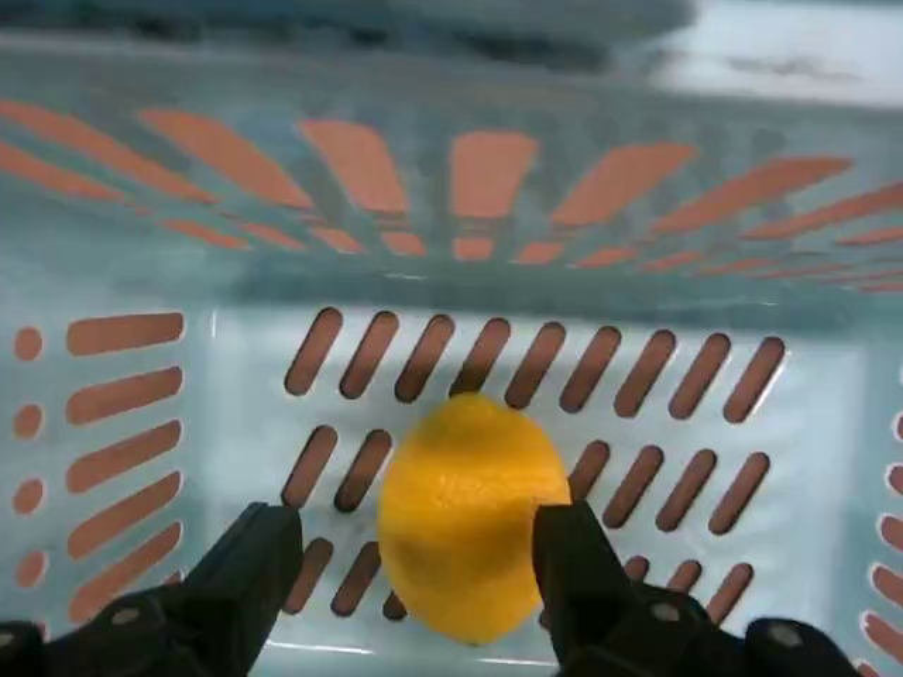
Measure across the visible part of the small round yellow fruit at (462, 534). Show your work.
True size ~ 7.8 cm
Edges: (433, 630), (502, 405)
Size in the image = sqrt((502 - 433)**2 + (630 - 405)**2) = 235 px
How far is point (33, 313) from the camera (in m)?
0.13
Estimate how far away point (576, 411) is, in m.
0.22
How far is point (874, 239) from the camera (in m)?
0.11
